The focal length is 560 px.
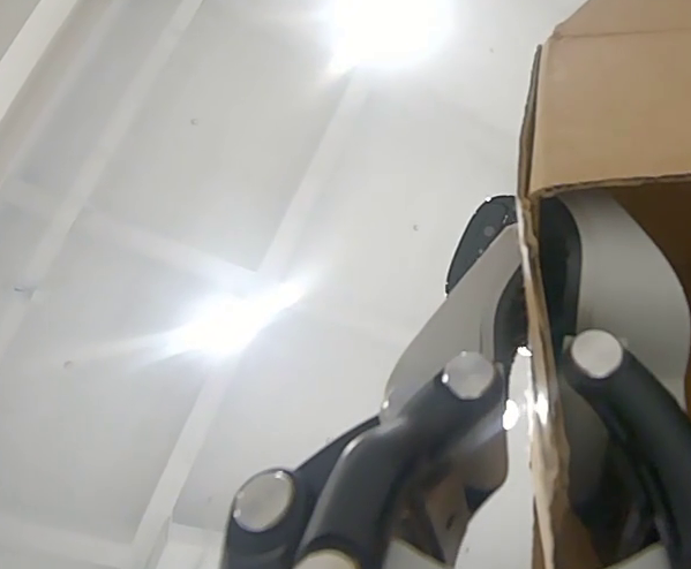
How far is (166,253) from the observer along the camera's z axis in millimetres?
4379

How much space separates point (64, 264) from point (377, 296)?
2206mm

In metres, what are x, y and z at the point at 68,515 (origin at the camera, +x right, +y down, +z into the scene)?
(-1.912, 1.627, 4.646)

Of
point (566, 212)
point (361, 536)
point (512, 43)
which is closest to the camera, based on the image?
point (361, 536)

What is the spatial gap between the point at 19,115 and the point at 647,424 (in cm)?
499.2

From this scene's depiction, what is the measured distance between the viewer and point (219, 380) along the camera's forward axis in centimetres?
441.3

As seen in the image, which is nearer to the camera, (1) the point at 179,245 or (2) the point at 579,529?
(2) the point at 579,529

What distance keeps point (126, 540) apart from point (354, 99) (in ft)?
11.872

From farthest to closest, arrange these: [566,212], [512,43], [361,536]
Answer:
[512,43], [566,212], [361,536]

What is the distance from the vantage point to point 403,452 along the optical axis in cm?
8.0

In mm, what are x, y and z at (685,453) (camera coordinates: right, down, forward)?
(45, 23, 67)

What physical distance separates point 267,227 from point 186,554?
2.457m

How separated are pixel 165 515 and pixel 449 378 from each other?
16.220 ft

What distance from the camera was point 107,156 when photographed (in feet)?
14.201

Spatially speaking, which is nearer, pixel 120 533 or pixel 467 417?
pixel 467 417

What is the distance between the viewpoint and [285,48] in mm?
4125

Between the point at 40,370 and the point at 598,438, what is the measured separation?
4.976 meters

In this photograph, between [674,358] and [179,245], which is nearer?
[674,358]

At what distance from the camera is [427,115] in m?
4.112

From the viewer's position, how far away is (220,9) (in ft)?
13.589

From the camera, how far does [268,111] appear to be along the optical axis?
419.0cm

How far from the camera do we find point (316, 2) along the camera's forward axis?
407.1 cm

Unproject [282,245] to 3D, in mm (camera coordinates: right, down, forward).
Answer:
(-418, -291, 4271)
